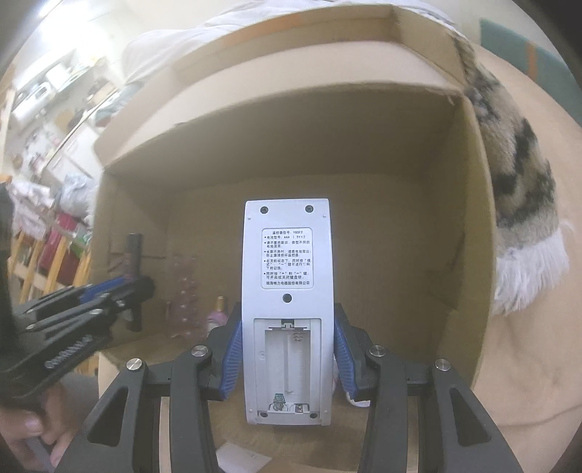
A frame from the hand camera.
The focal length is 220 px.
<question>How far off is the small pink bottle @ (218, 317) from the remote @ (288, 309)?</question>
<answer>Approx. 123 millimetres.</answer>
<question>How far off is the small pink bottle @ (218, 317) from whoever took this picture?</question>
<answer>Approx. 199 millimetres.</answer>
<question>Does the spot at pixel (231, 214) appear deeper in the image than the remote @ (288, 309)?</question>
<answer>Yes.</answer>
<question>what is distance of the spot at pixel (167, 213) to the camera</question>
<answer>Approx. 238 millimetres.</answer>
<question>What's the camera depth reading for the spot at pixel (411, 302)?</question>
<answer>Approx. 153 millimetres.</answer>
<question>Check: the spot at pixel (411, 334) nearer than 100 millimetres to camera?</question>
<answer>No.</answer>
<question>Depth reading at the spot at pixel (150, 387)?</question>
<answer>Approx. 58 millimetres.</answer>
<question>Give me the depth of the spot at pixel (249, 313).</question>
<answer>Approx. 103 millimetres.</answer>
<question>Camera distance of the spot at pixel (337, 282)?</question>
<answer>Approx. 175 millimetres.</answer>
